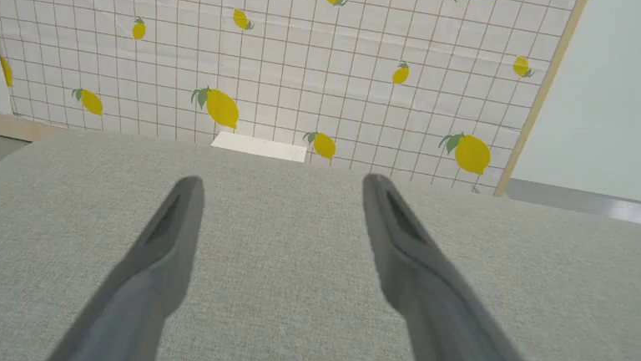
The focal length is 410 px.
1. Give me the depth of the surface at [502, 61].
0.892 meters
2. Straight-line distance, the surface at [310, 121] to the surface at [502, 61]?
0.422 meters
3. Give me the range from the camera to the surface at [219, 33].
0.882 meters
